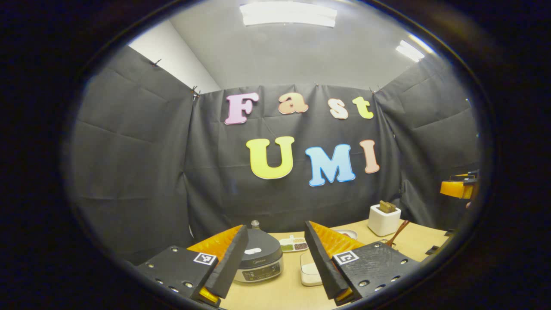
**camera to the surface at (328, 208) distance pls
A rough figure will do.**
90 centimeters.

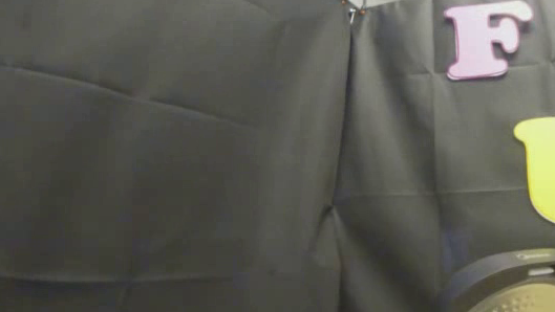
**camera to the surface at (262, 116) distance pls
A rough figure will do.**
93 centimeters.

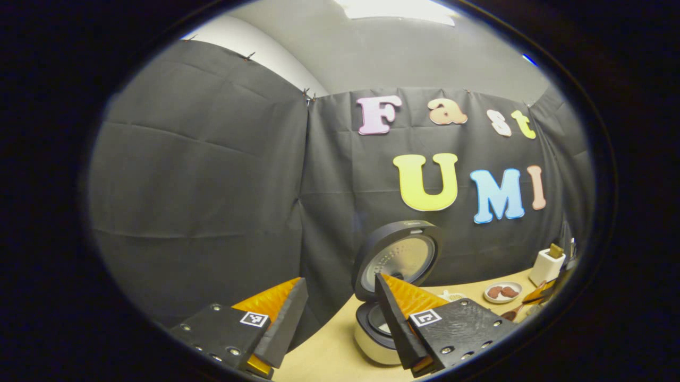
**camera to the surface at (260, 243) distance pls
A rough figure will do.**
70 centimeters.

